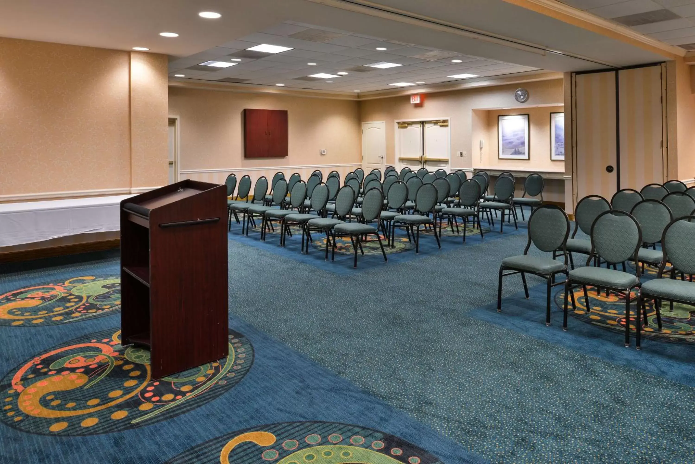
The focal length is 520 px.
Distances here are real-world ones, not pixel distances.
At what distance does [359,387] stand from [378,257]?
4096mm

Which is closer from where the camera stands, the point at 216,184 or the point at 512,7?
the point at 216,184

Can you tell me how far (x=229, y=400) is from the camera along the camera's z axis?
126 inches

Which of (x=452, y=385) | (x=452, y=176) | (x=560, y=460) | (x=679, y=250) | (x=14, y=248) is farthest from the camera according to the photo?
(x=452, y=176)

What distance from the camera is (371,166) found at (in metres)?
17.3

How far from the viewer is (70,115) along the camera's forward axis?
7.55 meters

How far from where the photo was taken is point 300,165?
15.9 metres

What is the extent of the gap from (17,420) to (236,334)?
1.69 metres

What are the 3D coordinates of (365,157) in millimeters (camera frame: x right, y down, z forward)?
(607, -2500, 17406)

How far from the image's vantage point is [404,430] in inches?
111

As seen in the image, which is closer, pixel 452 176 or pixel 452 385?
pixel 452 385

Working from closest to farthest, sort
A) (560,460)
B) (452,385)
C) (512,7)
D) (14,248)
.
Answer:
(560,460) → (452,385) → (512,7) → (14,248)

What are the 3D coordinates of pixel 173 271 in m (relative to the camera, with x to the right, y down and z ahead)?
(-1.14, 0.26, 3.40)

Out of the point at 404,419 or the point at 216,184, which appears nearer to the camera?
the point at 404,419

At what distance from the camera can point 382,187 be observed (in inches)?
366

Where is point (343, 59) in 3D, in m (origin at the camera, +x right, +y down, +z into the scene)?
(-0.07, -3.32, 10.05)

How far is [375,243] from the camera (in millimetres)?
8359

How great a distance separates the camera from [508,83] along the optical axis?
13.0m

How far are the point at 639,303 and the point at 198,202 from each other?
3278 millimetres

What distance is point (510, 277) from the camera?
6090 mm

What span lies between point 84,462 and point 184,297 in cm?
117

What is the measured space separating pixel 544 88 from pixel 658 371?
33.7 feet

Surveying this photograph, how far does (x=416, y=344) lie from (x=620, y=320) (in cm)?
190
